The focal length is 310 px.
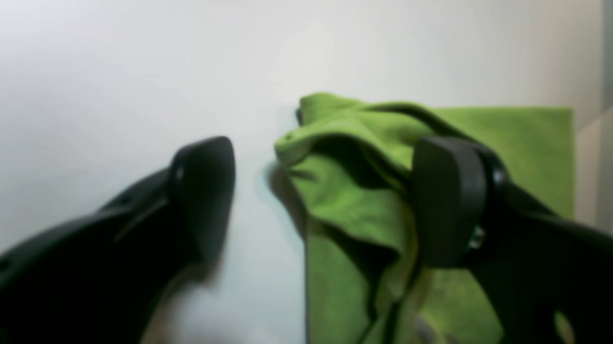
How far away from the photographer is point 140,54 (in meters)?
0.113

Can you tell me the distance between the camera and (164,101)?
11.5 cm

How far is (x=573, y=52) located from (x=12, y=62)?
17.06 inches

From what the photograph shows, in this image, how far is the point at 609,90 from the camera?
35.8cm

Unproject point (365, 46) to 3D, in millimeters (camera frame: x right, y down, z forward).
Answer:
(32, -67, 163)

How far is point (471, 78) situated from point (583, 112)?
0.696 feet

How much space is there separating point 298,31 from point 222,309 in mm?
125

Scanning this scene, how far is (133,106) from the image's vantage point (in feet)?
0.362

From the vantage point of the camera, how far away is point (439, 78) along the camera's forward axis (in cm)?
19.1

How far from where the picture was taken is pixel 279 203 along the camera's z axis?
134 millimetres

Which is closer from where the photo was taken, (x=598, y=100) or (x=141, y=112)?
(x=141, y=112)

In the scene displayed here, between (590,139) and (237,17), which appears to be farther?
(590,139)

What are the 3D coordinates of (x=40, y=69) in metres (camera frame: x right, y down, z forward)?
(-0.082, -0.032, 0.099)

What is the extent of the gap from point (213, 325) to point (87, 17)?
0.118 m

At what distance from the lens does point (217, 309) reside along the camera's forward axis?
0.395 ft

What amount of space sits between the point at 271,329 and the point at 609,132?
46.8cm

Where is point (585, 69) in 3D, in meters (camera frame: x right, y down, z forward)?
(0.311, -0.114, 0.319)

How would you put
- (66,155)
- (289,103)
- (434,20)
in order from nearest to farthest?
1. (66,155)
2. (289,103)
3. (434,20)

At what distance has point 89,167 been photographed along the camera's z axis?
103 millimetres

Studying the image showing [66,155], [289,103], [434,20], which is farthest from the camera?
[434,20]

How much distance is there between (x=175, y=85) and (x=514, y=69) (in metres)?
0.255

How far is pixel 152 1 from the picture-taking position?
0.380ft
